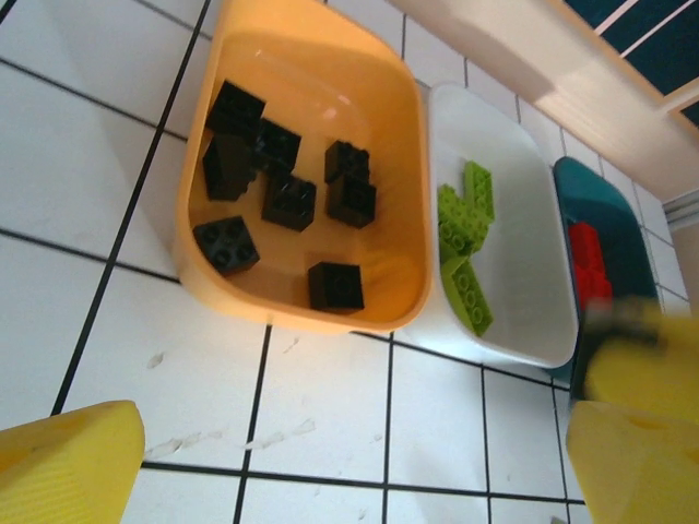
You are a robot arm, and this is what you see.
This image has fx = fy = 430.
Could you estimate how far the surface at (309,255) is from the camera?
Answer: 12.3 in
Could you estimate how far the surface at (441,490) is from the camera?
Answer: 12.2 in
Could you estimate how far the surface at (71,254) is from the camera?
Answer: 9.2 in
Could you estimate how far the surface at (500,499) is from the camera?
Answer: 13.3 in
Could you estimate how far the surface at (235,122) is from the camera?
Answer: 11.3 in
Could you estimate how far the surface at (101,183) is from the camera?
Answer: 10.0 in
